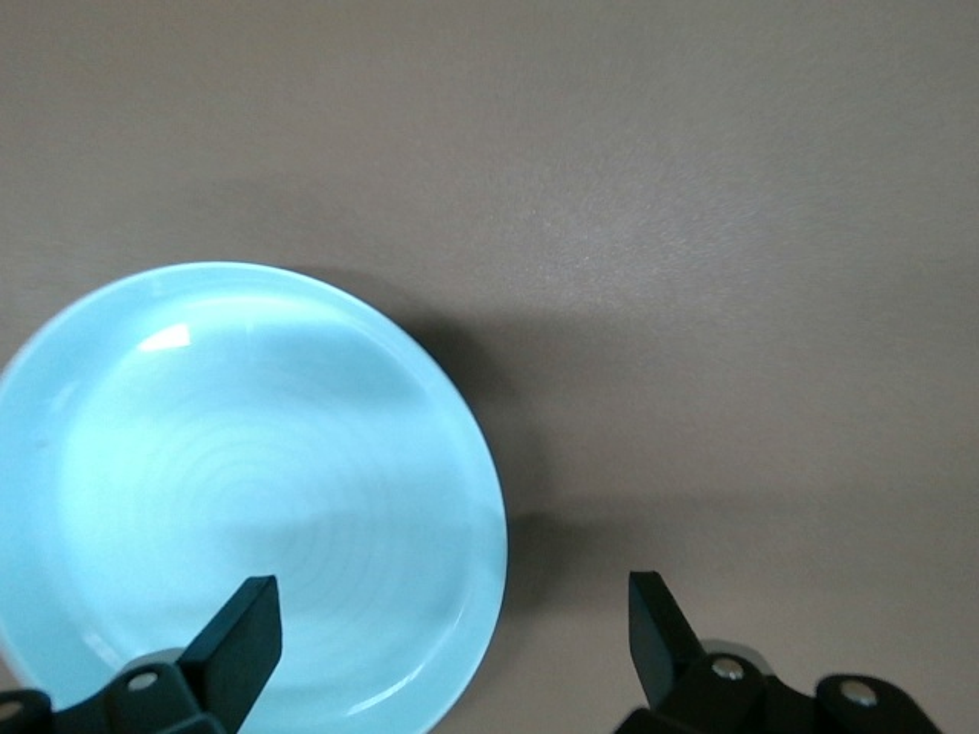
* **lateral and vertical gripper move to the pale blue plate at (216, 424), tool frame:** 8.8cm left, 3.4cm up
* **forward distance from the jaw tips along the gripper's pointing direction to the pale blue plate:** 5.2cm
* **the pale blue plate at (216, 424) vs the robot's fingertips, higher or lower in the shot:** higher
